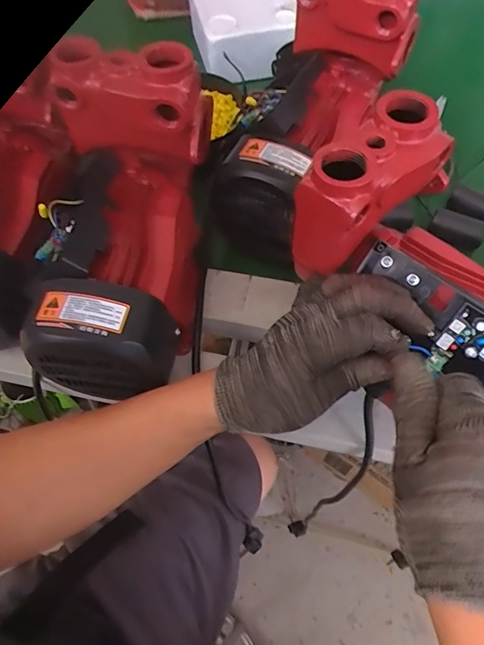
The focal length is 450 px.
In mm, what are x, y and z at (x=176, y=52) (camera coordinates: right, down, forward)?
(-52, -218, 360)

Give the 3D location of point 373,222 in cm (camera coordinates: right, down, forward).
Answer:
(9.7, -7.4, 33.1)

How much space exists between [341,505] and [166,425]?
0.792 meters

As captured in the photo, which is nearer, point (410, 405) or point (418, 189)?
point (410, 405)

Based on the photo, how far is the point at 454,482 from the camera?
0.735ft

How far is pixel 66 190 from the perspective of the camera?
0.396 metres

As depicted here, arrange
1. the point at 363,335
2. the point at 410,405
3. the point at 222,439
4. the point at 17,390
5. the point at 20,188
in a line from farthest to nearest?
1. the point at 17,390
2. the point at 222,439
3. the point at 20,188
4. the point at 363,335
5. the point at 410,405

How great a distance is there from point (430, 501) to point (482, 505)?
0.078 feet

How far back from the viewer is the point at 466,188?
50.4 centimetres

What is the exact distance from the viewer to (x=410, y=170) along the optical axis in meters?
0.299

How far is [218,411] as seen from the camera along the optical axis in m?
0.328

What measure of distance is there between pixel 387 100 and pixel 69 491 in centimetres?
36.9

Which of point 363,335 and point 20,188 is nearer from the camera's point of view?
point 363,335

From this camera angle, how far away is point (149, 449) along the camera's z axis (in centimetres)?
34.7

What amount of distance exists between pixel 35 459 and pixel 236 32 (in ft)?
1.820

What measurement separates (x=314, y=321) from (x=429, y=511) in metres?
0.139

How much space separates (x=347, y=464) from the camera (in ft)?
3.199

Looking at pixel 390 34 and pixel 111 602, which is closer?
pixel 390 34

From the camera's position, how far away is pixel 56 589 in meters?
0.445

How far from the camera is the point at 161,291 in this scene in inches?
14.43

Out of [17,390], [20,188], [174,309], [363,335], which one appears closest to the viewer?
[363,335]

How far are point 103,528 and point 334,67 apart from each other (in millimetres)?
559

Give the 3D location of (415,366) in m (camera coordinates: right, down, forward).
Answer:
(0.102, 0.026, 0.264)
